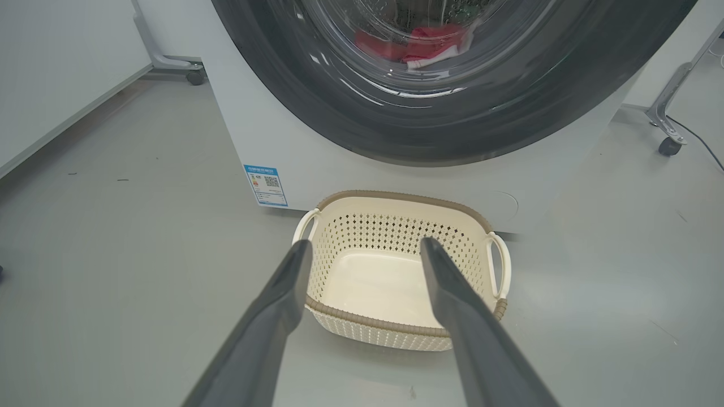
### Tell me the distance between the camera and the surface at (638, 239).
about 59.2 cm

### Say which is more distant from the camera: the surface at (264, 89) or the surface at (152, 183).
the surface at (152, 183)

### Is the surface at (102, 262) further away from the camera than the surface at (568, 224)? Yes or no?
no

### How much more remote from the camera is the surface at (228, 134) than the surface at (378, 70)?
about 43.9 cm

